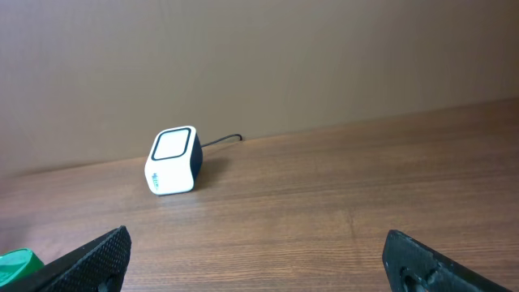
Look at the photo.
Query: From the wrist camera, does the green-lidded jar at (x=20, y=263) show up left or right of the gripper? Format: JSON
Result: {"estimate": "left"}
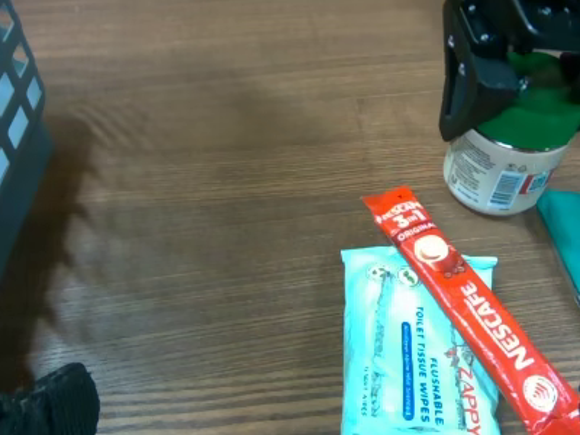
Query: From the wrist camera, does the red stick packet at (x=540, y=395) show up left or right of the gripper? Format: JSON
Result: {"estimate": "right"}
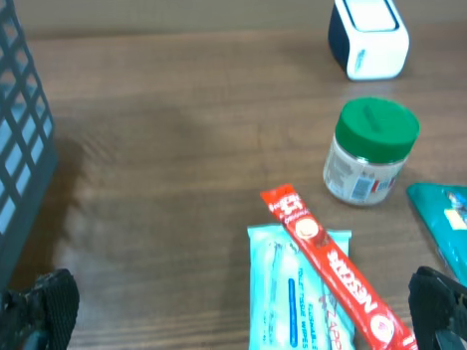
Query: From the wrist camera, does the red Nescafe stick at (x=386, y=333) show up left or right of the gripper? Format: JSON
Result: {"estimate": "right"}
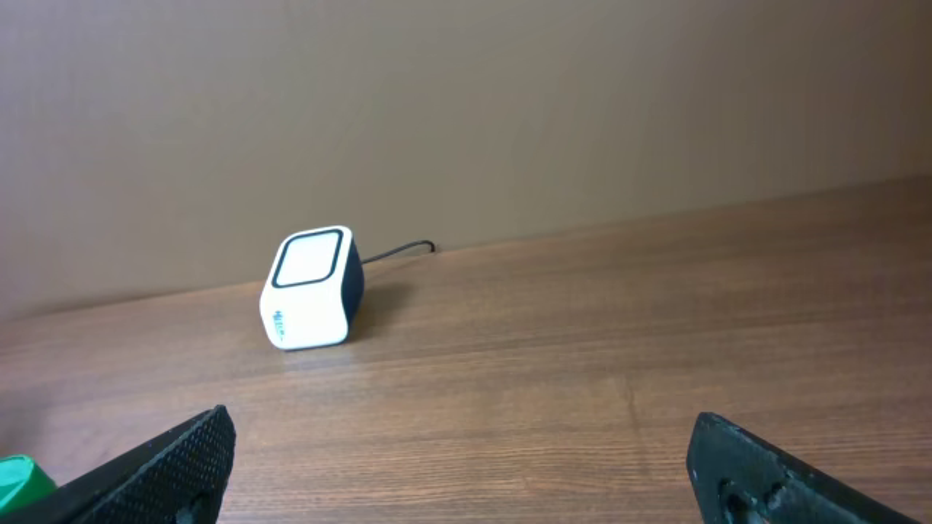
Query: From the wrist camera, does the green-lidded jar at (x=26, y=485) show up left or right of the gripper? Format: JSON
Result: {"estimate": "left"}
